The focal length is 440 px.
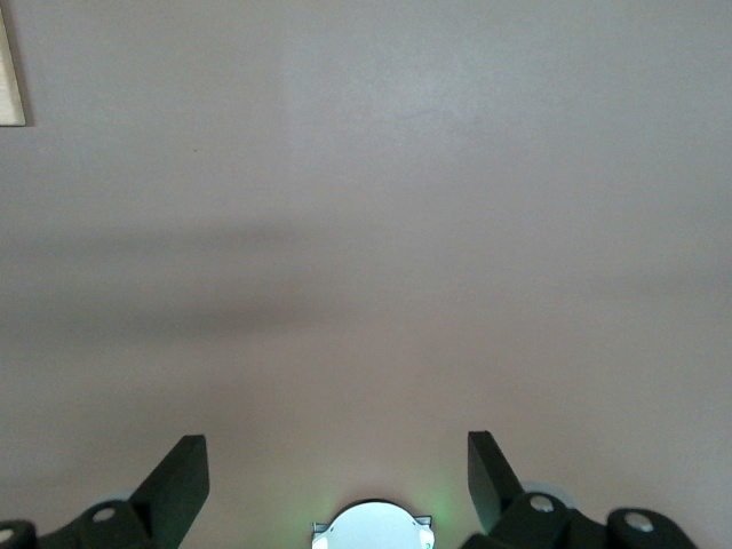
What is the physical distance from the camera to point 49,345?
0.574 meters

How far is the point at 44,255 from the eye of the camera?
54.2 centimetres

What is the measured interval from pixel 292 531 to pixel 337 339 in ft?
1.079

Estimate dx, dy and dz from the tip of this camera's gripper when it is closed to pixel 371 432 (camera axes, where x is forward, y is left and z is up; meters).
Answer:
(0.477, -0.014, -0.167)

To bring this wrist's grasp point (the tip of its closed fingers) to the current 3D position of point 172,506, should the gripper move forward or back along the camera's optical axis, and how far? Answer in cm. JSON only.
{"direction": "back", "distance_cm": 4.2}

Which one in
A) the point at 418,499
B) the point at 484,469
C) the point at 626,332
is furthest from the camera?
the point at 418,499

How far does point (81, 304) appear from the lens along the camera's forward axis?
0.562 metres

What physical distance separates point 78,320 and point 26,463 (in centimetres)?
23.7

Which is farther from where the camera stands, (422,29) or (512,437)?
(512,437)

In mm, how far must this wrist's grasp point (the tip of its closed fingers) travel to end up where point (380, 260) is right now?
416

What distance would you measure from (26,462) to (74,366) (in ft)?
0.560

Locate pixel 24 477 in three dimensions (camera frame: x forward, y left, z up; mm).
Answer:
(623, 488, -286)

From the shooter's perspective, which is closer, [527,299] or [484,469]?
[484,469]

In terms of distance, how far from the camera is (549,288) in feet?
1.960

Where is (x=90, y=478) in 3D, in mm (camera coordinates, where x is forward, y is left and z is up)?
(631, 400, -292)

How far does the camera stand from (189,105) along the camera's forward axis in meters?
0.507

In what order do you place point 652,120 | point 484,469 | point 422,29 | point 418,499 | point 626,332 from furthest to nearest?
point 418,499, point 626,332, point 652,120, point 422,29, point 484,469

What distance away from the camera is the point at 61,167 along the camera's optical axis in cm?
51.6

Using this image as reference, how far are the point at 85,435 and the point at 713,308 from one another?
90.1 cm

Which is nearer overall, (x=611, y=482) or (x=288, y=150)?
(x=288, y=150)

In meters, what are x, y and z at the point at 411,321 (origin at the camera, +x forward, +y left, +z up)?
(0.598, -0.057, -0.062)

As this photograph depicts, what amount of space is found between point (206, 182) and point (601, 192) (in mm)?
495

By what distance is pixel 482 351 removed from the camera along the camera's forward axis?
61.6cm

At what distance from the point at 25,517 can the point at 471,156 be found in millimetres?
807

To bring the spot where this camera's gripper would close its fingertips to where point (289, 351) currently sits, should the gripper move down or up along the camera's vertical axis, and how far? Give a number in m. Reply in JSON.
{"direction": "down", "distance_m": 0.042}

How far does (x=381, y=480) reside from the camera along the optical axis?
2.179 feet

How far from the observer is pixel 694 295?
2.012ft
